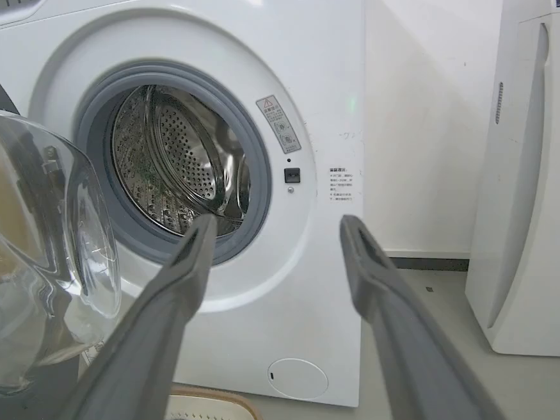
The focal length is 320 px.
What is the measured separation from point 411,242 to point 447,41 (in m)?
0.56

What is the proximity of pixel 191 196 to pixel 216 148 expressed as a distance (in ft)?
0.56

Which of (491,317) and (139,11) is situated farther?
(491,317)

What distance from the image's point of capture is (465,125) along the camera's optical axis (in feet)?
2.69

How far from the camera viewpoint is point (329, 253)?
1.527ft

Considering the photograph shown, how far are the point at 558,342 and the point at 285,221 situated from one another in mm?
645

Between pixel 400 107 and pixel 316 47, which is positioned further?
pixel 400 107

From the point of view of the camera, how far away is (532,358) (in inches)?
26.83

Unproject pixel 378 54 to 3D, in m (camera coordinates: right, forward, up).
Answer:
(0.251, 0.800, 0.396)

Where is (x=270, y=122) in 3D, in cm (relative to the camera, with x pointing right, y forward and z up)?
(-1.3, 42.3, 11.8)

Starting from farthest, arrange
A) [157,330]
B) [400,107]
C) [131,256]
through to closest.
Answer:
1. [400,107]
2. [131,256]
3. [157,330]

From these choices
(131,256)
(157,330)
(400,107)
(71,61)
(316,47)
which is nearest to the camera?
(157,330)

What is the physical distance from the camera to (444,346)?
0.07 meters

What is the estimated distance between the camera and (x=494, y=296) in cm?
67.6

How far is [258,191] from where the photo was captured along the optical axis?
0.46m

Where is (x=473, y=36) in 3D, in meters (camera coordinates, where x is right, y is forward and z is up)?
(0.463, 0.745, 0.414)

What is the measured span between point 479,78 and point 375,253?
0.89 m

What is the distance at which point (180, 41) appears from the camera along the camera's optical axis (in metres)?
0.41

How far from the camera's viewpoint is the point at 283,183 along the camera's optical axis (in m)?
0.46

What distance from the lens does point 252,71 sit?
0.40 meters

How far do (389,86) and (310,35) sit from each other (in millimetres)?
540

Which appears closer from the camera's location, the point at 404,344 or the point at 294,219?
the point at 404,344

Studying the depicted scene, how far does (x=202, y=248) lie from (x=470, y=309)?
942mm
